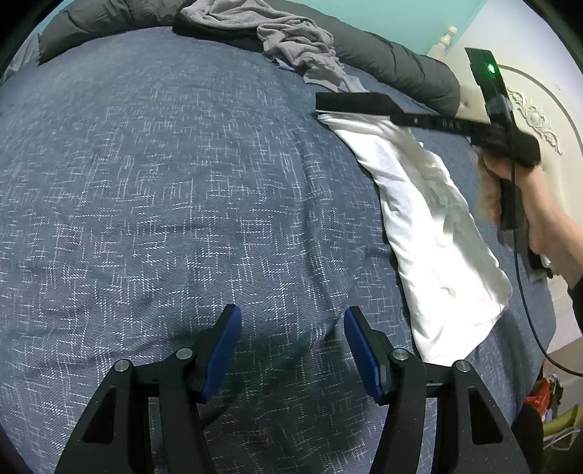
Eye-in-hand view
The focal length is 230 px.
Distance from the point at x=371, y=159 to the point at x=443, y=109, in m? 0.91 metres.
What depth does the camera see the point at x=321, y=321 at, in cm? 13 centimetres.
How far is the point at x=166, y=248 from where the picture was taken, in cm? 11 centimetres.
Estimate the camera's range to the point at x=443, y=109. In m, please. 0.70 metres.
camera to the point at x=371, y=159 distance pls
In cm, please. 22 centimetres.
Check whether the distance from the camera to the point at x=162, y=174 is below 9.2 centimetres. No.
